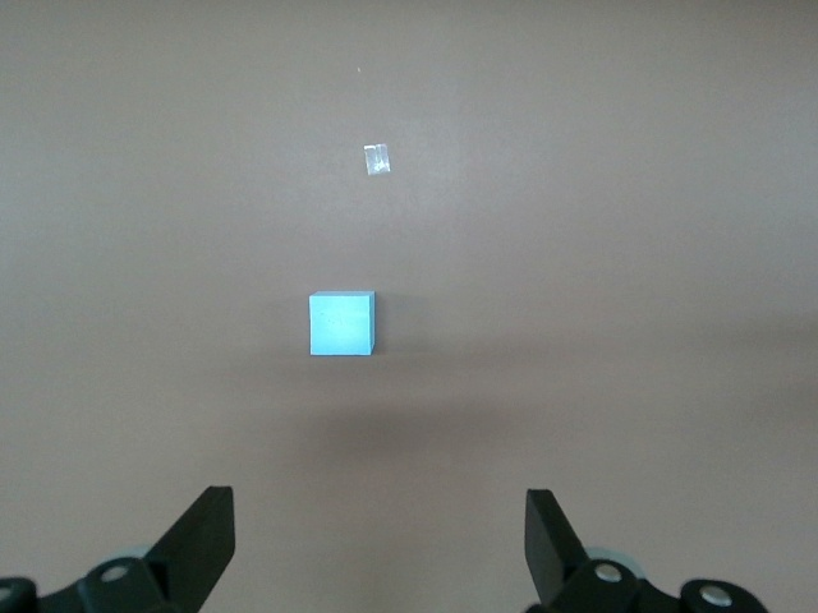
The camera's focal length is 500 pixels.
Please estimate how far the tiny whitish scrap @ (377,158) lies ahead of the gripper tips along its pointing axis. (in cm) Answer in JSON.
Answer:
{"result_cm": 37.6}
What horizontal-and-vertical displacement aligns the gripper with the tiny whitish scrap @ (377,158)? (in cm) Answer in JSON. Use signs: + is left and up.
Answer:
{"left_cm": 2.8, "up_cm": 19.1}
